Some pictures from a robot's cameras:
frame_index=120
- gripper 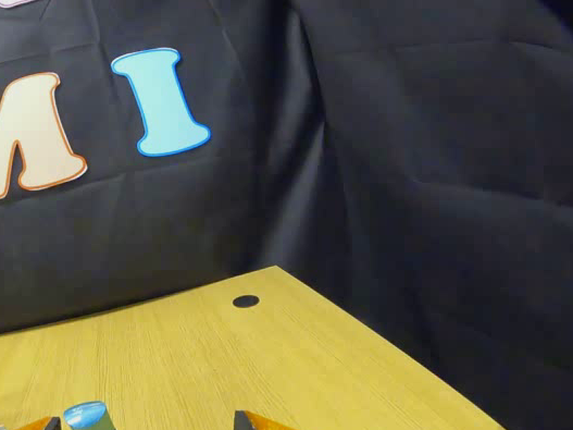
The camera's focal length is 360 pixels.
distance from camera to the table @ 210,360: 51.5 cm
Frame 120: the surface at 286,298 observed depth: 74.5 cm
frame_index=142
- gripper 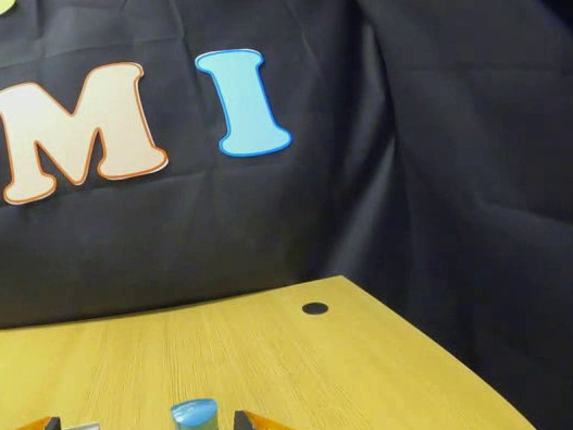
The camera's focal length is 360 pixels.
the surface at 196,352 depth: 57.1 cm
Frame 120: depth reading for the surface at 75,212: 65.7 cm
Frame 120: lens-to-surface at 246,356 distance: 52.9 cm
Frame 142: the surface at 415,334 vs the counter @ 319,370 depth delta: 10.0 cm
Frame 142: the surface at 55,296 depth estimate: 64.8 cm
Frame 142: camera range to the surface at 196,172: 77.1 cm
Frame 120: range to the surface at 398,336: 99.4 cm
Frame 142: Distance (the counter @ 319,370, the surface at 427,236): 67.8 cm
